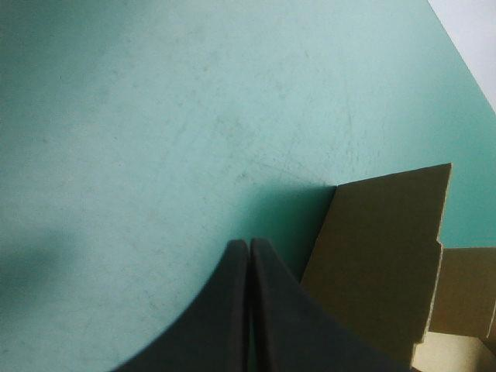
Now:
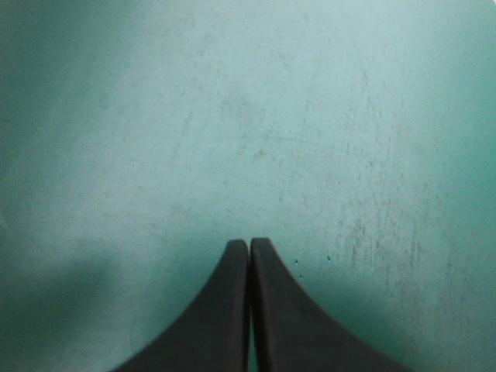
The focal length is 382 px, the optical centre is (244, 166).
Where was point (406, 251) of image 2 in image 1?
hidden
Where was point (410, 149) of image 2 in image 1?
hidden
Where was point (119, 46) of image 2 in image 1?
[129, 45]
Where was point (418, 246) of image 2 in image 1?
hidden
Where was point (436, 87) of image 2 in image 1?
[410, 143]
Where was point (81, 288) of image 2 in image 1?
[43, 280]
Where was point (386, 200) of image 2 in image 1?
hidden
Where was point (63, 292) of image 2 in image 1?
[24, 281]
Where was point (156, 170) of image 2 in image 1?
[141, 174]
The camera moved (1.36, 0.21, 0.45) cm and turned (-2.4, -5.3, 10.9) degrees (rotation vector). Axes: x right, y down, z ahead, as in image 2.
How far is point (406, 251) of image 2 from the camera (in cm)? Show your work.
Same point in image 1: hidden, so can't triangulate
Estimated depth ≈ 33.7 cm
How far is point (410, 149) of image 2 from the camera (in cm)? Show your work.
Same point in image 1: hidden, so can't triangulate
Estimated depth ≈ 37.5 cm
